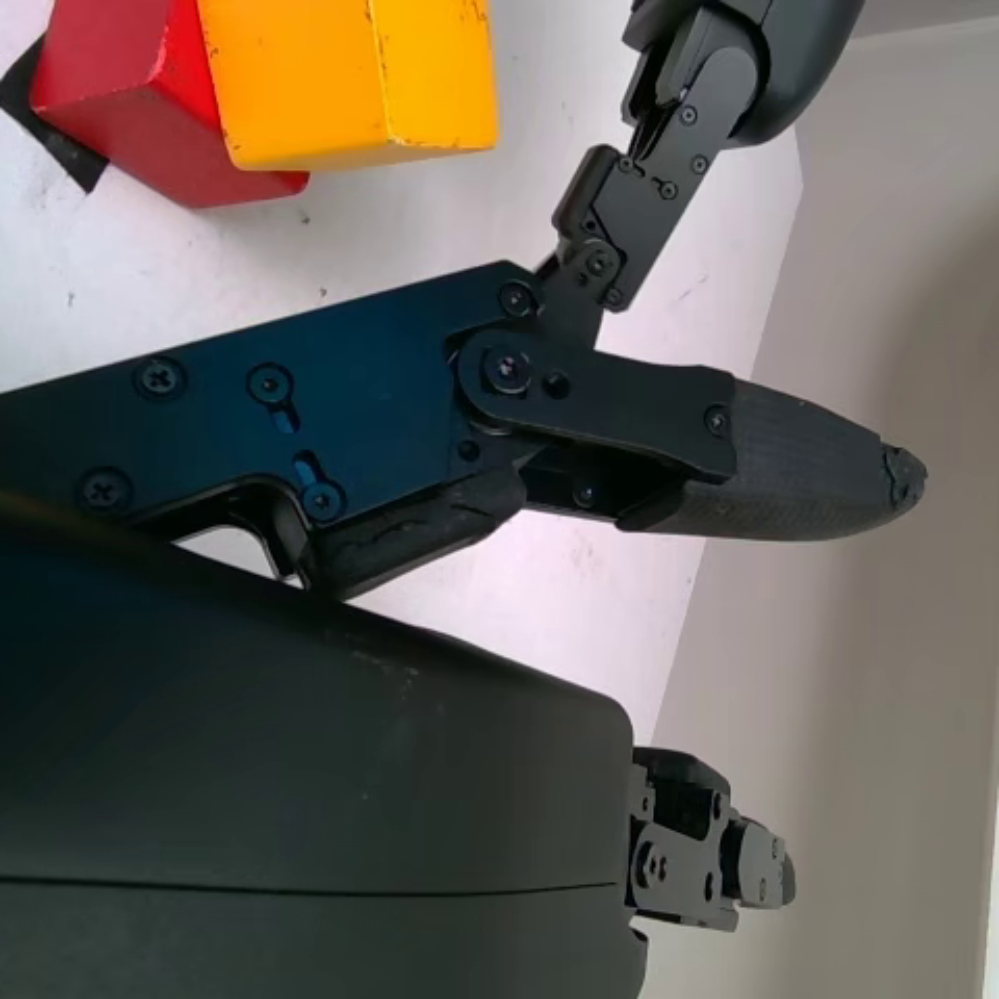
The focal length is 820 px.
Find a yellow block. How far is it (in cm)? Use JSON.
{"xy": [329, 84], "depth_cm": 17.6}
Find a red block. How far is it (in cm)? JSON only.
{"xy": [121, 84], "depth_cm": 18.3}
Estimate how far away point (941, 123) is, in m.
1.141
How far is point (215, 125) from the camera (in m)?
0.193
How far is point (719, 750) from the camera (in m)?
0.824
